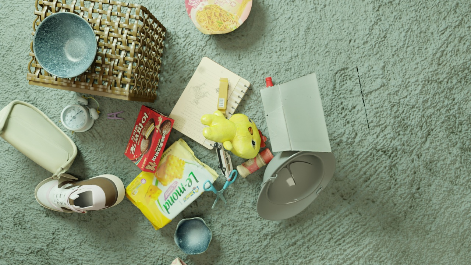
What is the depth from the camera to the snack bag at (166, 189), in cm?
96.5
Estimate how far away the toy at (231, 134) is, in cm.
90.7
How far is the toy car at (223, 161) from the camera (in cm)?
95.7
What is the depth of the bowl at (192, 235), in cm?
97.8
